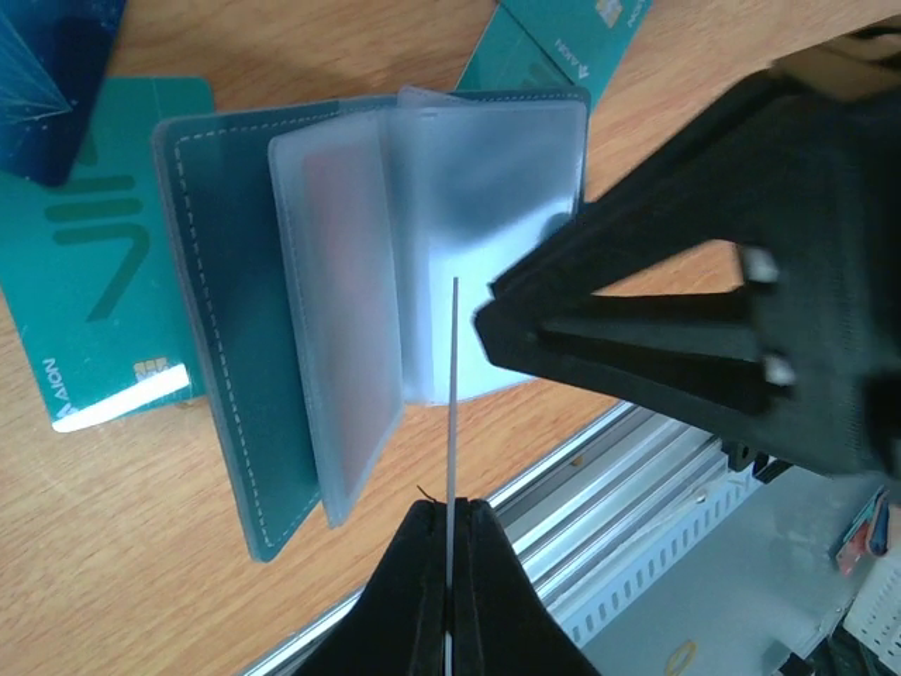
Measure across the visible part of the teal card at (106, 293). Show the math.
Real size ≈ 8.7 cm
Edge pixels: (106, 79), (106, 420)
Size in pixels = 420 − 79 = 341 px
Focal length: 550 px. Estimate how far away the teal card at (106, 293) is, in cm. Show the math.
Distance = focal length × real size / size in pixels = 550 × 8.7 / 341 = 14.0 cm
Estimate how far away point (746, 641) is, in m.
0.52
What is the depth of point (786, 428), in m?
0.10
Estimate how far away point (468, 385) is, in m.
0.20
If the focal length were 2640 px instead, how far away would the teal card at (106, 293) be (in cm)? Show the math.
Distance = focal length × real size / size in pixels = 2640 × 8.7 / 341 = 67.4 cm
